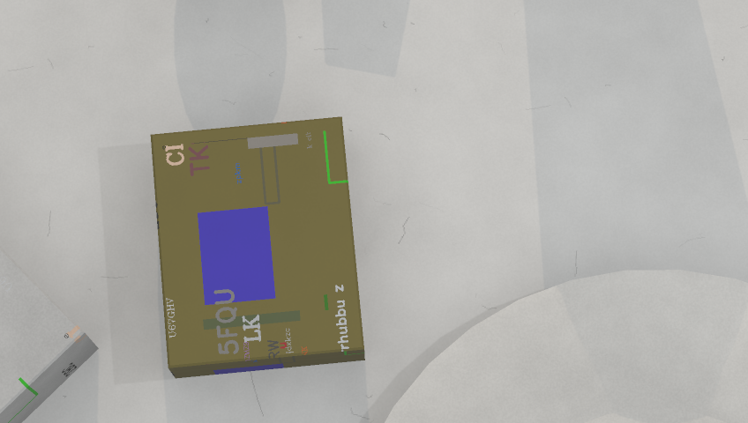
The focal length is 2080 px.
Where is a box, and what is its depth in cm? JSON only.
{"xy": [257, 248], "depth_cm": 76.2}
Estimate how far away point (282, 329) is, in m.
0.755
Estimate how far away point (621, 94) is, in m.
0.804
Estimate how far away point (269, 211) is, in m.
0.765
